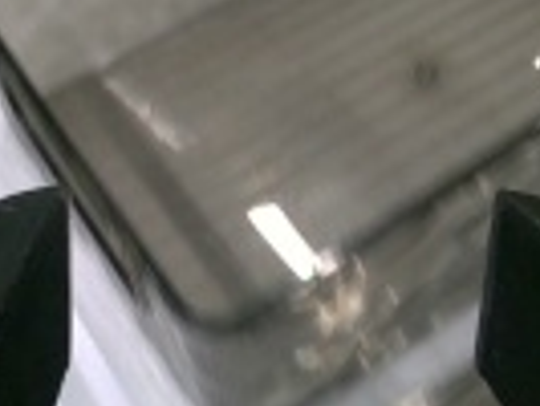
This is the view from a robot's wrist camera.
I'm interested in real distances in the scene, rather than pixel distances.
Estimate the distance that separates the point at x=233, y=26 and the point at x=464, y=148.
Answer: 96 mm.
How far apart, point to point, are the point at x=371, y=91 and the point at x=399, y=46?
Answer: 24 mm.
Please verify whether the lens is less than 200 mm from the point at x=399, y=46.
Answer: Nope.
